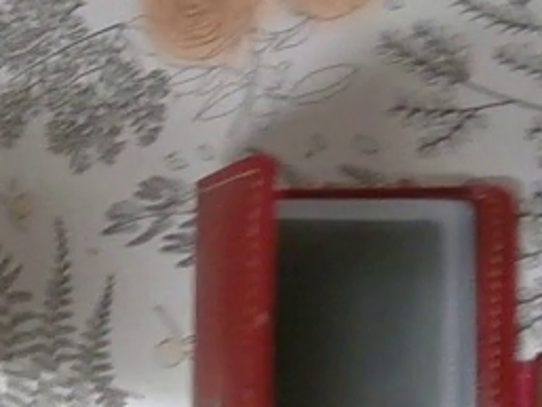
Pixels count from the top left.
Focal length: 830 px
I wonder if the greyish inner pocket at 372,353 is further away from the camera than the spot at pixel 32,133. No.
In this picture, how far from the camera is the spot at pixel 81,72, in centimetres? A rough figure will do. 26 centimetres.
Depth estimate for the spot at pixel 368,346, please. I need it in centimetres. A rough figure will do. 20 centimetres.
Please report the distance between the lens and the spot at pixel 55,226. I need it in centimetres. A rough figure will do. 26 centimetres.
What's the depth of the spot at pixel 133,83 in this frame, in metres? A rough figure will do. 0.25 metres.
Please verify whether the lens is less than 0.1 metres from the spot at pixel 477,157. No.
